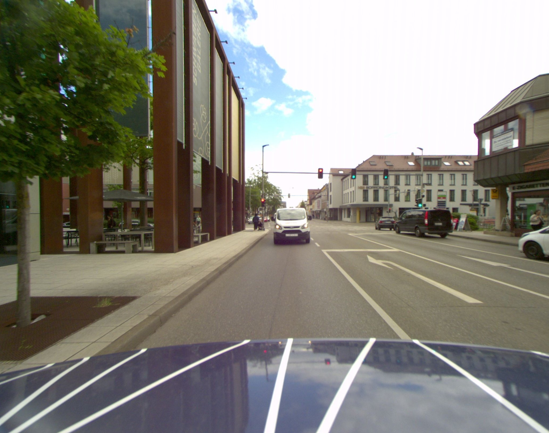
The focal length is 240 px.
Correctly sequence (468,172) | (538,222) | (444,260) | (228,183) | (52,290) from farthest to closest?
(468,172) > (228,183) > (538,222) > (444,260) > (52,290)

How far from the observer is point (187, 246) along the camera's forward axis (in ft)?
36.1

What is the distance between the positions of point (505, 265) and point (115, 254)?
1422 centimetres

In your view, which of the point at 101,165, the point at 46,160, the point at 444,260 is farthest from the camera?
the point at 444,260

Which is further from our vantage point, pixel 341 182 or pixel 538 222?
pixel 341 182

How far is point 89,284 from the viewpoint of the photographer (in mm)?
5982

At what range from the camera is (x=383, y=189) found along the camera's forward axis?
4717cm

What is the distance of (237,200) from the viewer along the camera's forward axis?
2291cm

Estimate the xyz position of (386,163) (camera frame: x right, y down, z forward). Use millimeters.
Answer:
(23471, -10902, 49062)

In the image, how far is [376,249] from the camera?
11.3 meters

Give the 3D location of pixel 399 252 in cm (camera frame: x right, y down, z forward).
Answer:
(554, 160, 1038)

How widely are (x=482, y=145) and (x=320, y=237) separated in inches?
486

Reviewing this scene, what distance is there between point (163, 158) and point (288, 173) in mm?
16023

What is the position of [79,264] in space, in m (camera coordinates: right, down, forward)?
(-6.24, 1.54, 8.31)

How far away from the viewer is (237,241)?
1475 cm

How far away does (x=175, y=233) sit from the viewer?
951 cm

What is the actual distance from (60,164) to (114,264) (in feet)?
17.4

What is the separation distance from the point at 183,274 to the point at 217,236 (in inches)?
418

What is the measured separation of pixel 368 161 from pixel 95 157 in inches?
2066

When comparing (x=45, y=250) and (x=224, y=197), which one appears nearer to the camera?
(x=45, y=250)

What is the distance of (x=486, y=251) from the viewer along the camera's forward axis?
10.5 metres

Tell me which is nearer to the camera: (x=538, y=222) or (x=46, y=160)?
(x=46, y=160)

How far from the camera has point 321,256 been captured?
9689 mm
